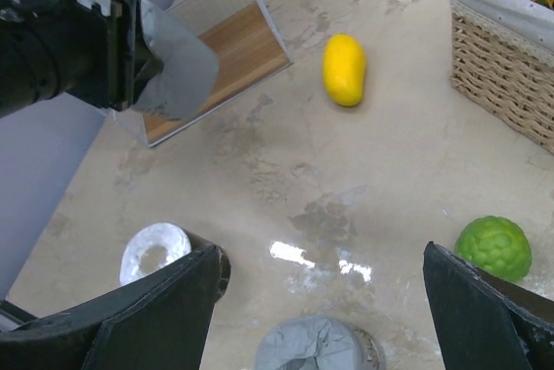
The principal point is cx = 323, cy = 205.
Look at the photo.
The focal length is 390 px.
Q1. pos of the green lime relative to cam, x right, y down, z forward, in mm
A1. 166, 37, 382

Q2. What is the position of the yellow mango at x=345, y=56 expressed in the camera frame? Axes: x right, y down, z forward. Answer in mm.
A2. 32, -214, 558

